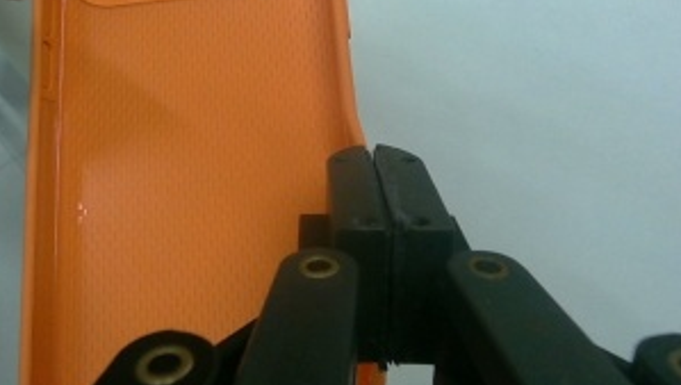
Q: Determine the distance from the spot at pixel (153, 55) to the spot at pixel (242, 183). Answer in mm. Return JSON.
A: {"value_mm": 43}
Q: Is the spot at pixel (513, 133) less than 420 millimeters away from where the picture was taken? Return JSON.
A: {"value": true}
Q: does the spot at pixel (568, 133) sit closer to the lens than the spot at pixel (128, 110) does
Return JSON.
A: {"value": false}
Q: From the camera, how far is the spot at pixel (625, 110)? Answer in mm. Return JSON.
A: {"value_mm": 281}
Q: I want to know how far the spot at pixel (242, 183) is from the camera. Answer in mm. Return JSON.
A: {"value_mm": 108}
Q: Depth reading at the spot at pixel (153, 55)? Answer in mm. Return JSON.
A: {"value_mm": 120}
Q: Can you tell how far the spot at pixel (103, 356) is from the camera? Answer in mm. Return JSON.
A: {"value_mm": 100}
